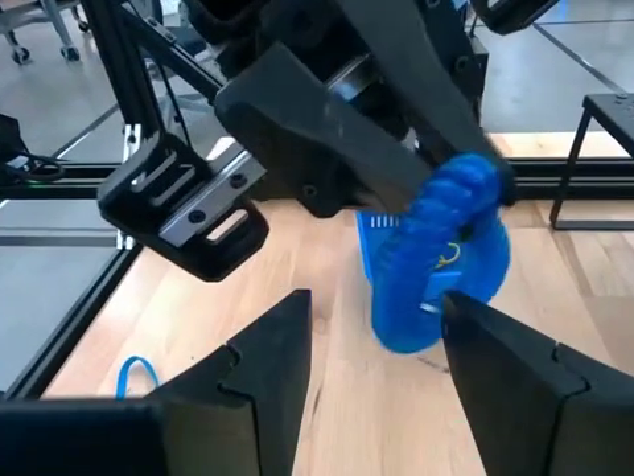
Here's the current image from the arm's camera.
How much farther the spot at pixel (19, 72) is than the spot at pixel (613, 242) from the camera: 143.4 in.
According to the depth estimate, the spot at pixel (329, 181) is 5.8 in from the camera.
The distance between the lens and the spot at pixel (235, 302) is 17.1 in.
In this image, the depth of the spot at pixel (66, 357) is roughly 16.1 in.
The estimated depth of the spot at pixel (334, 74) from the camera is 5.6 in.
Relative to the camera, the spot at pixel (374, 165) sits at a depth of 4.1 in.
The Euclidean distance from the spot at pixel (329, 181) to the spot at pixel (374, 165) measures 1.8 in.
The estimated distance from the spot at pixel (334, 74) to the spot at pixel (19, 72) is 198.0 in.
